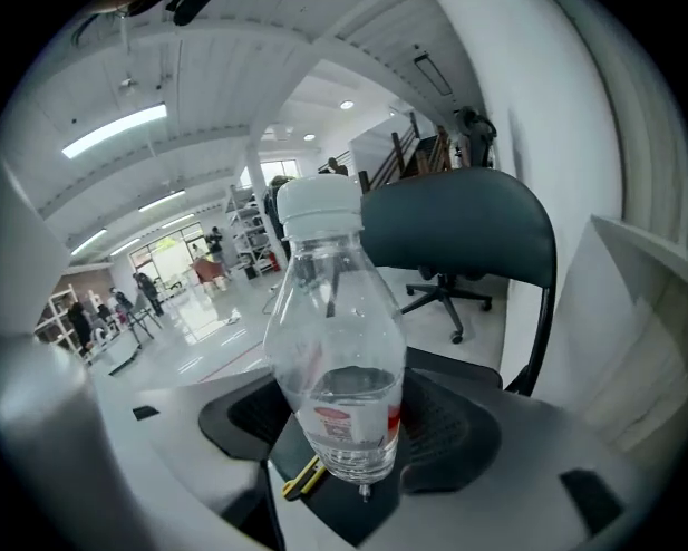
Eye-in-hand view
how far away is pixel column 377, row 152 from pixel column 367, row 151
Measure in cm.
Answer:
32.9 cm
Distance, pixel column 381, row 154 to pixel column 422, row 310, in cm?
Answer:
438.6 cm
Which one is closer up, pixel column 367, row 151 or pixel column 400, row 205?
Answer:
Pixel column 400, row 205
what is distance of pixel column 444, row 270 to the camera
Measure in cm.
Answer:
28.2 cm
